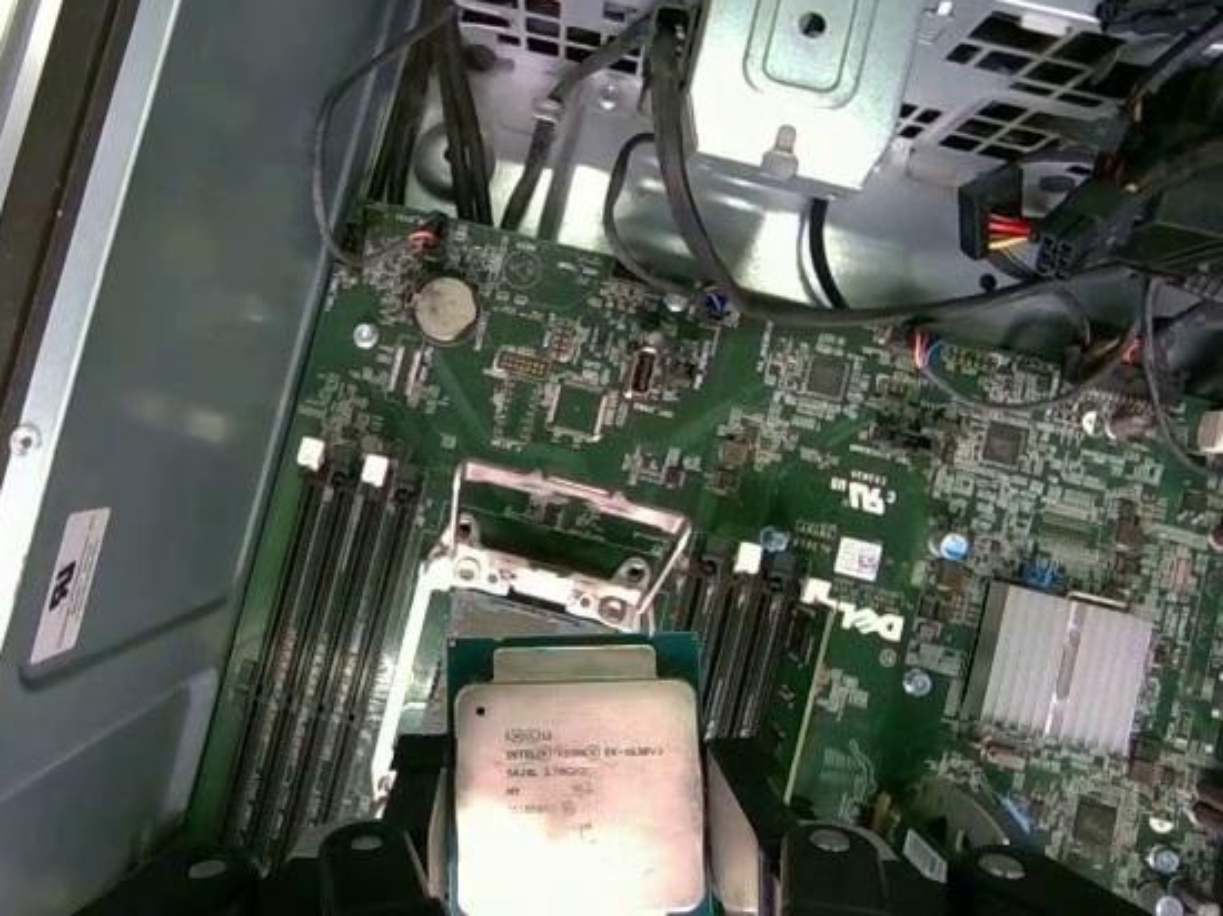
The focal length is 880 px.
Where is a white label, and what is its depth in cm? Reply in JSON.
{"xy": [78, 550], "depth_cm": 17.4}
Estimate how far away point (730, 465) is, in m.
0.278
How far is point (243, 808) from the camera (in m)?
0.277
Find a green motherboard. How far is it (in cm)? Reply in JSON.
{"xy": [879, 499], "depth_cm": 27.5}
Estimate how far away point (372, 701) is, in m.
0.277
